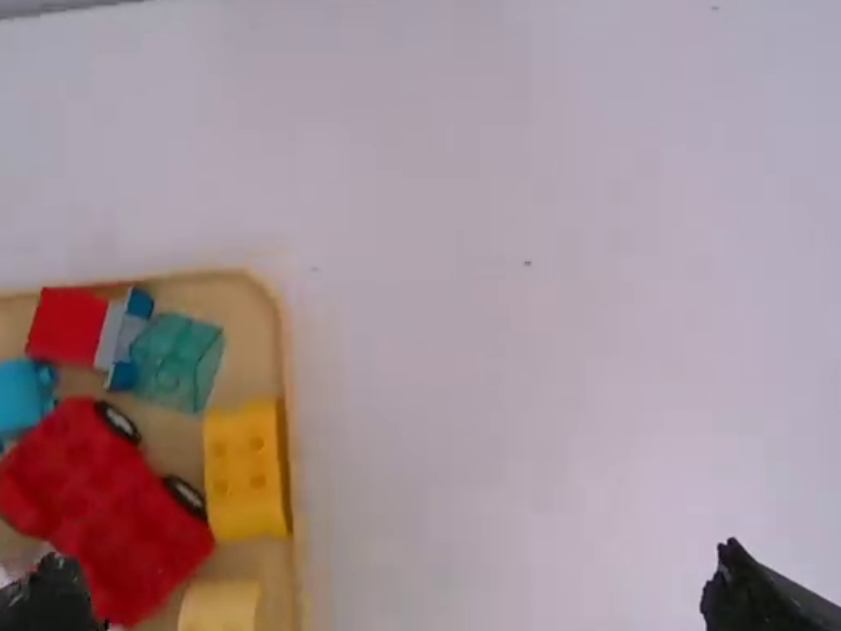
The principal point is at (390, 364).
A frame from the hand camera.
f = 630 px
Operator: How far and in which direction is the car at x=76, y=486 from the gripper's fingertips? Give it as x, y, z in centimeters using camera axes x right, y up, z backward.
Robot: [-13.6, -1.8, -17.5]
